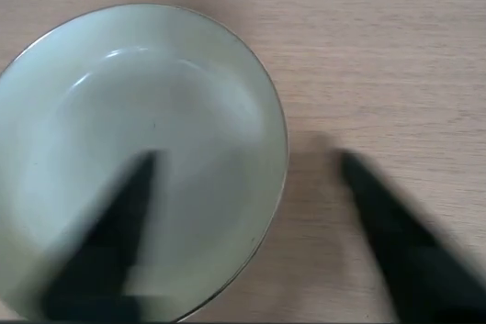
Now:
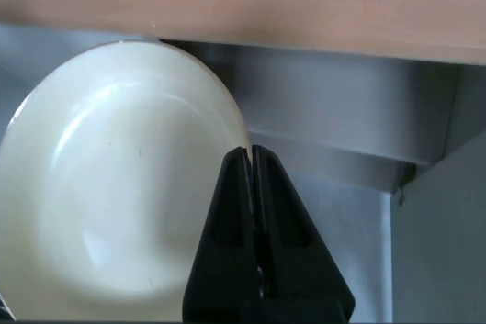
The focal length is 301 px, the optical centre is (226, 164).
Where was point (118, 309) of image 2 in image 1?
out of view
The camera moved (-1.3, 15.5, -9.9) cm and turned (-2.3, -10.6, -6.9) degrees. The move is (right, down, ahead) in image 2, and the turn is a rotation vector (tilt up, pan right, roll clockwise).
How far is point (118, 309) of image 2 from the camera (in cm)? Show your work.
Match in image 1: out of view, so can't triangulate
Estimated depth ≈ 14.6 cm
